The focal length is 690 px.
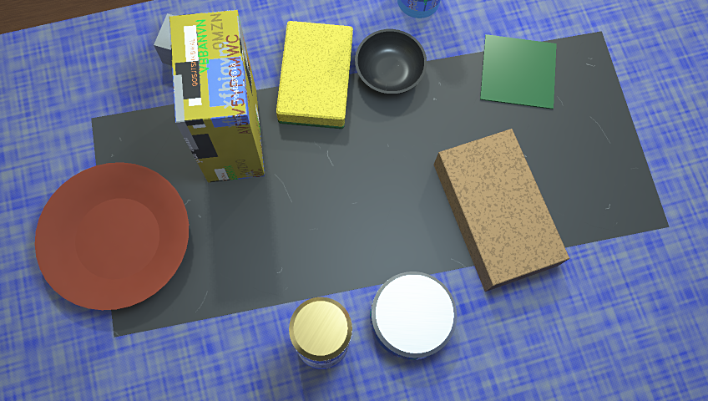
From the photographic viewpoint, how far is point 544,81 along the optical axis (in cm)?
79.1

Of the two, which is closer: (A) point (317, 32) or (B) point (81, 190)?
(B) point (81, 190)

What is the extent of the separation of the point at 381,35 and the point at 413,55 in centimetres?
4.4

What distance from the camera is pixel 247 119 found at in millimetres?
601

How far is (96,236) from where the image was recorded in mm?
720

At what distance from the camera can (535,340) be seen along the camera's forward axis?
70.8 cm

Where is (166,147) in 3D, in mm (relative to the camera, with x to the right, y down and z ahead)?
(-206, -58, 756)

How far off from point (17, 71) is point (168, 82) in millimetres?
170

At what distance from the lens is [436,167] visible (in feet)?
2.467

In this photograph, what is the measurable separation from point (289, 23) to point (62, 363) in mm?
431

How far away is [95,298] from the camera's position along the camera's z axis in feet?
2.260

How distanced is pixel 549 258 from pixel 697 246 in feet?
0.595

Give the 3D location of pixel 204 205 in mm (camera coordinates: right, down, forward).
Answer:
(-160, 6, 738)

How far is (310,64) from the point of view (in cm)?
75.8

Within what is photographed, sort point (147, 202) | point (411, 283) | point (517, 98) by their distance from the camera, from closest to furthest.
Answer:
point (411, 283)
point (147, 202)
point (517, 98)

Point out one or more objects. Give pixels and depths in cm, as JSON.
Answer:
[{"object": "box", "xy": [499, 210], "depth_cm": 70.5}, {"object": "can", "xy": [413, 315], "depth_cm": 67.6}, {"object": "sponge", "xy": [315, 75], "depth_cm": 75.5}]

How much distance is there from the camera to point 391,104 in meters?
0.780

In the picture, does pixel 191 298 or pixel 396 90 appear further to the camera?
pixel 396 90
